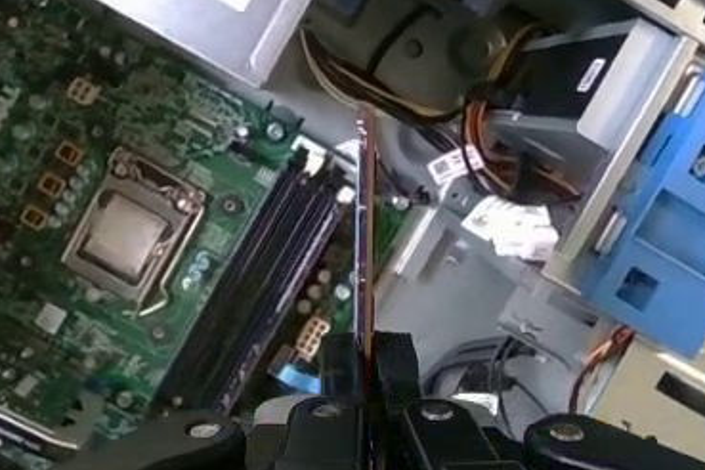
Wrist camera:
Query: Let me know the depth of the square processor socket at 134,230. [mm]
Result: 373 mm.
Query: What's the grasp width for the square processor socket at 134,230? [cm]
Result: 5.1 cm.
